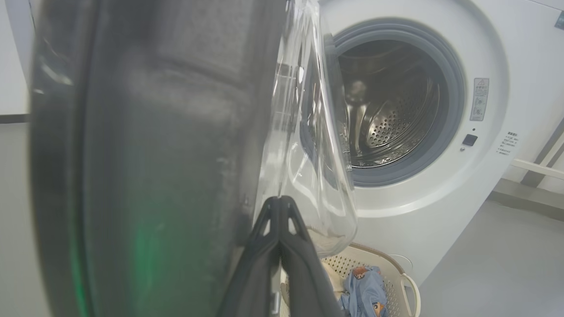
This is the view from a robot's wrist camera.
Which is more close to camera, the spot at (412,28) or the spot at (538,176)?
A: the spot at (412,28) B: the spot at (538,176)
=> A
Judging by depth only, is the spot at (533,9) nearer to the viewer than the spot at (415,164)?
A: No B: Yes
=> B
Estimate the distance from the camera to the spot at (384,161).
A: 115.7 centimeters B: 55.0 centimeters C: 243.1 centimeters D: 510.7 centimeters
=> B
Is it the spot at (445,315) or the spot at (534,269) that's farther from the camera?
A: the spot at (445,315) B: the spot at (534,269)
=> B
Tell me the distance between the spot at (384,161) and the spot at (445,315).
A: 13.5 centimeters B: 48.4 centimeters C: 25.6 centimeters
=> B
